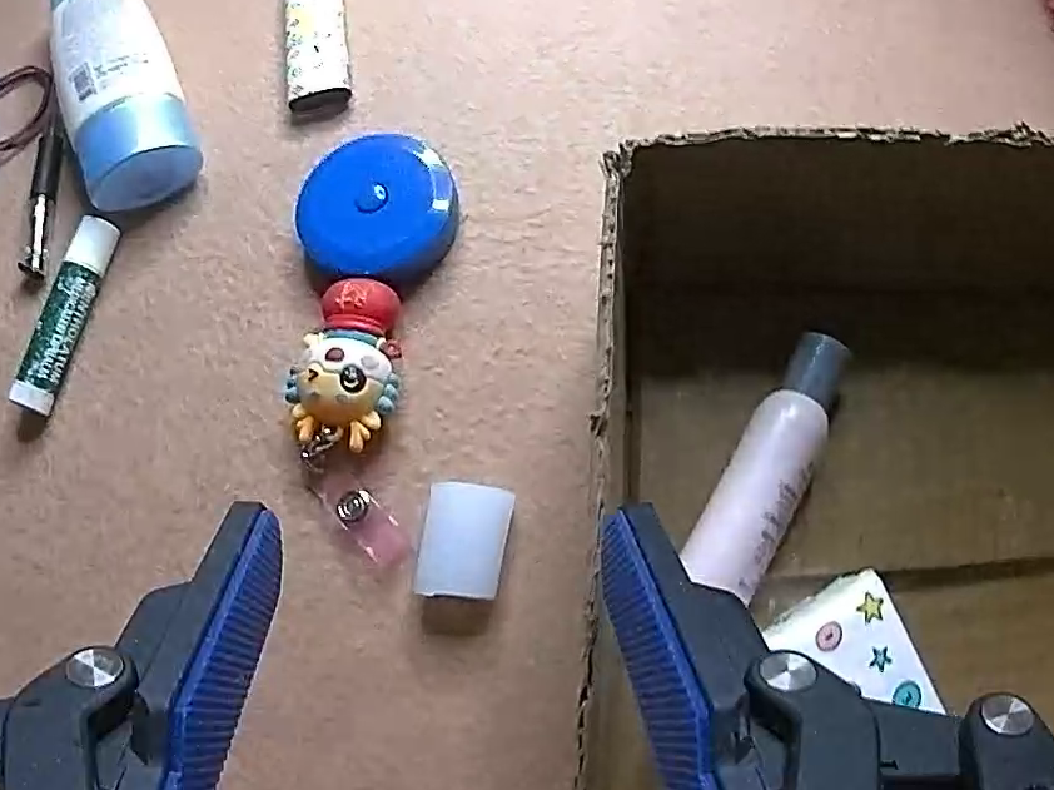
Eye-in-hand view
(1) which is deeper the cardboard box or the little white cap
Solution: The little white cap.
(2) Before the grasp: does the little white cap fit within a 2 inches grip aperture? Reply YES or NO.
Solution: YES.
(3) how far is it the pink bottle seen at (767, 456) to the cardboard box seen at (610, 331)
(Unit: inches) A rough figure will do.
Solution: 2 inches.
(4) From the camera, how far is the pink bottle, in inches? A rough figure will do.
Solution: 6 inches.
